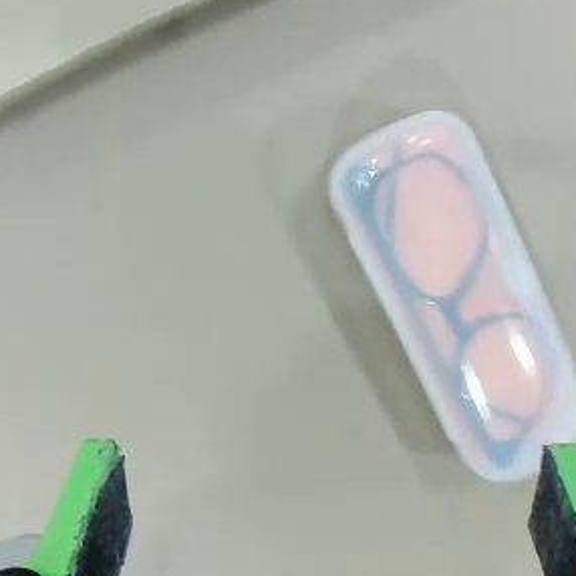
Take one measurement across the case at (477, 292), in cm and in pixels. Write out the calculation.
True span ~ 6.7 cm
Edges: (396, 332), (534, 265)
Apparent span = sqrt((534 - 396)**2 + (332 - 265)**2) = 153 px
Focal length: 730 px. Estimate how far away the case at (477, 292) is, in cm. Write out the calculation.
Distance = focal length * true span / apparent span = 730 * 6.7 / 153 = 32.0 cm
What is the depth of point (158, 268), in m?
0.280
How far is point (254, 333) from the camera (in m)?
0.293
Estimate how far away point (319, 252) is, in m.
0.291
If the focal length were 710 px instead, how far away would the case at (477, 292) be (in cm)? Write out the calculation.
Distance = focal length * true span / apparent span = 710 * 6.7 / 153 = 31.1 cm
